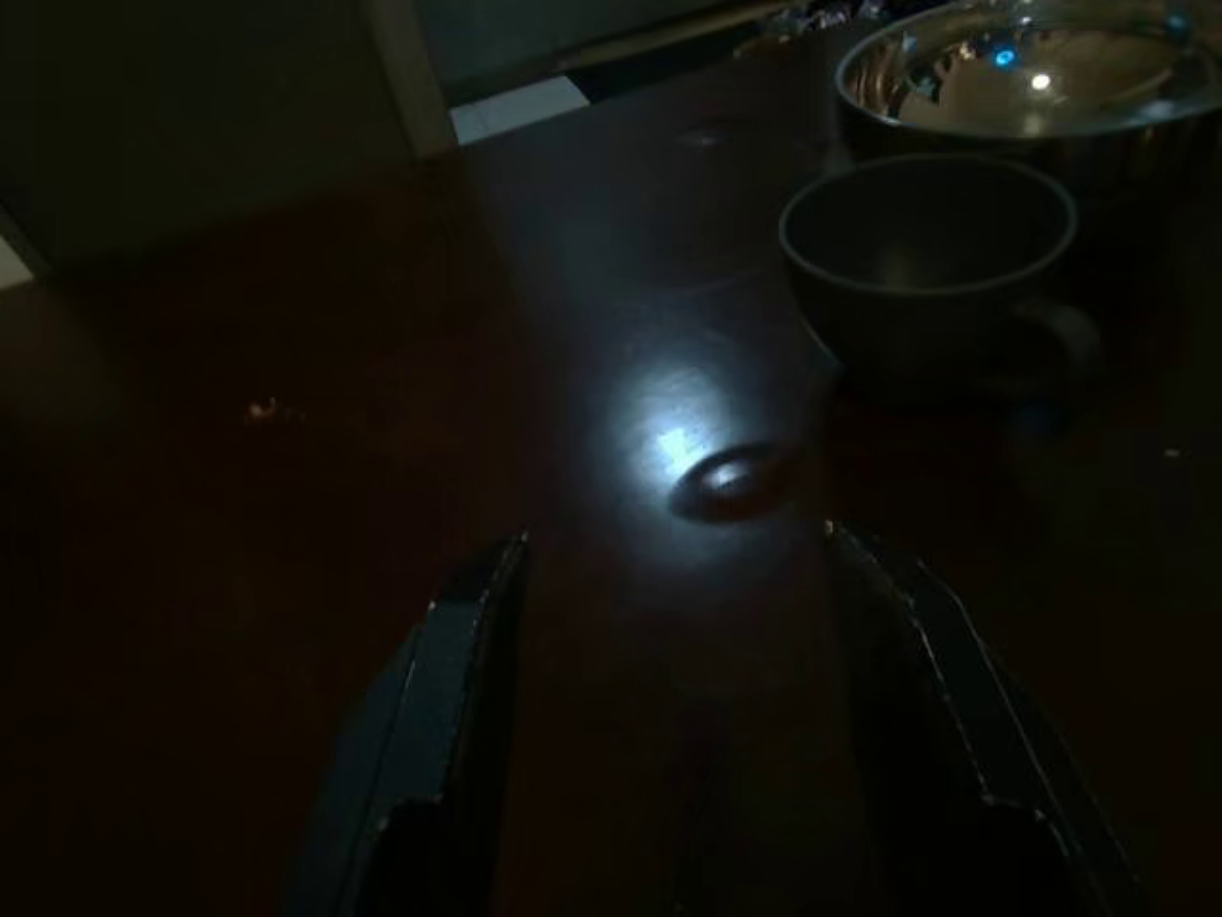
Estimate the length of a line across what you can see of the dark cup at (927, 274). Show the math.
Real size: about 8.6 cm
Opposite edges: (797, 296), (1062, 253)
Apparent size = sqrt((1062 - 797)^2 + (296 - 253)^2) = 268 px
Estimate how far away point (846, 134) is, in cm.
37.7
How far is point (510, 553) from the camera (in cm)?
9.7
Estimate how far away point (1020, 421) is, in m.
0.271
